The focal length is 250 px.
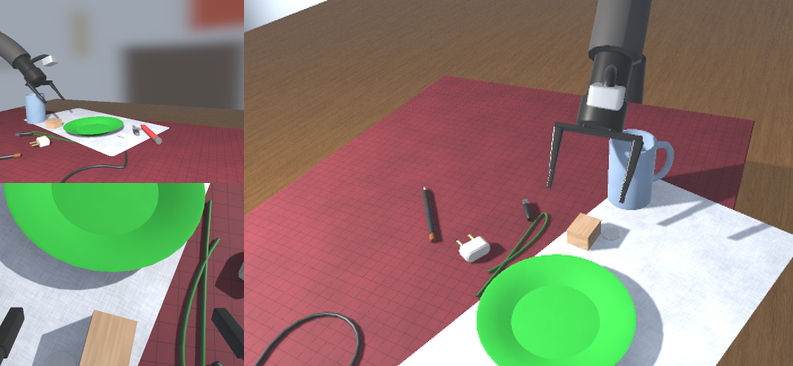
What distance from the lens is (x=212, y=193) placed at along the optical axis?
0.262m

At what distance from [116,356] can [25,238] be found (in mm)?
127

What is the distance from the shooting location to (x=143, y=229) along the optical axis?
0.228 m

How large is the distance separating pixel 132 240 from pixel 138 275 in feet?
0.104

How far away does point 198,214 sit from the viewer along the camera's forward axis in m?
0.227

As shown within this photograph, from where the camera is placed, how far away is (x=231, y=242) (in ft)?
0.809

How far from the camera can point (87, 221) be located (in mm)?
223

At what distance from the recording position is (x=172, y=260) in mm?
230

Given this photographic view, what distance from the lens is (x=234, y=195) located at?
26.6 centimetres

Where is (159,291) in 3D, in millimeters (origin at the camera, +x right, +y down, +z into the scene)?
(32, 15, 218)

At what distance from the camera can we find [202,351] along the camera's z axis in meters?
0.205

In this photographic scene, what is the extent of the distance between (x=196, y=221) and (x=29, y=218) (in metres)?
0.146

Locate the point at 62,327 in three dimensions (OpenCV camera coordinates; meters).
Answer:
(-0.047, 0.042, 0.194)

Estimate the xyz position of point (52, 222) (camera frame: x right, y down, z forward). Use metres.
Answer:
(-0.060, -0.046, 0.211)

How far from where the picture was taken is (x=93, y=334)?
17.2 cm
